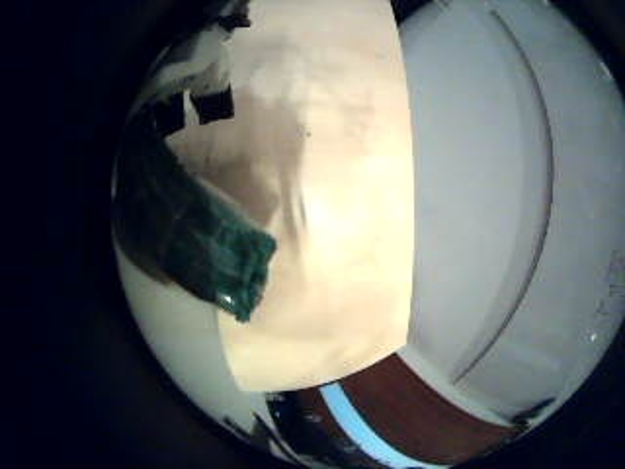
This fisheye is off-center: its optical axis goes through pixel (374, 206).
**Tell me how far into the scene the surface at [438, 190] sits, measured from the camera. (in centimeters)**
62.3

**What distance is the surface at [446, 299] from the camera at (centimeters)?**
64.2

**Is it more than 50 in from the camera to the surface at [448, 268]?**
No

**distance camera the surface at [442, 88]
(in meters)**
0.485

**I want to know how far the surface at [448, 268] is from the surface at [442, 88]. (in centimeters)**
81.7

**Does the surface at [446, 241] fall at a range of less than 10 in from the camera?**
No

